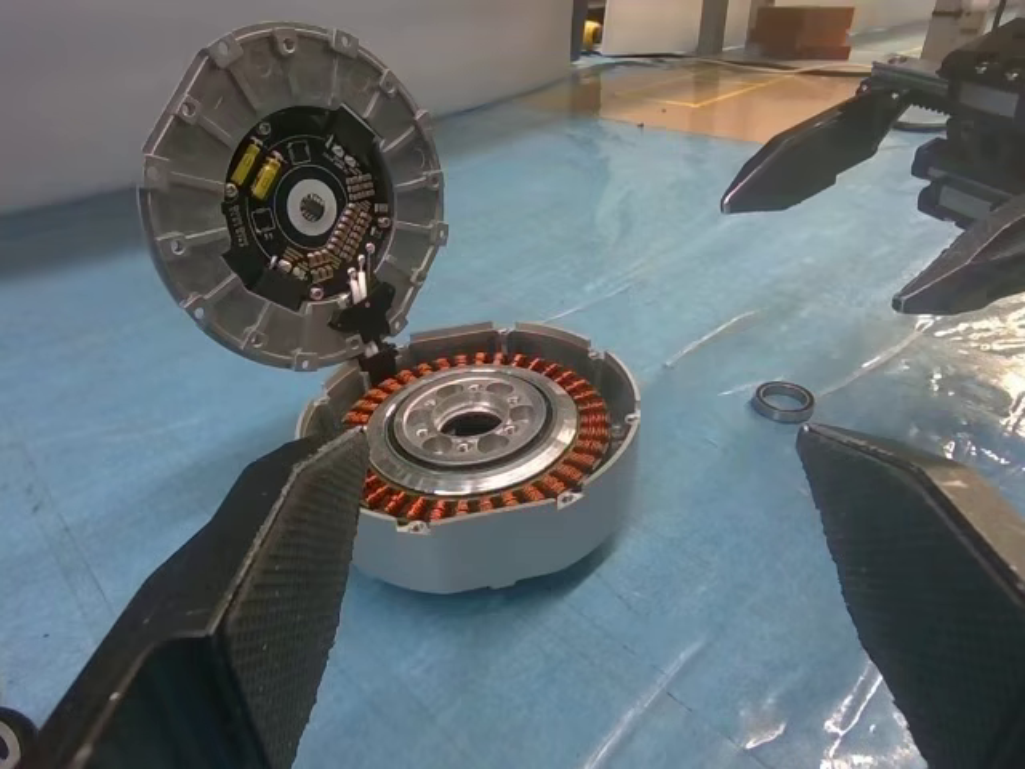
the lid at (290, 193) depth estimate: 180 mm.
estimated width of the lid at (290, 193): 85 mm.
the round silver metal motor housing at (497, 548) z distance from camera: 149 mm.
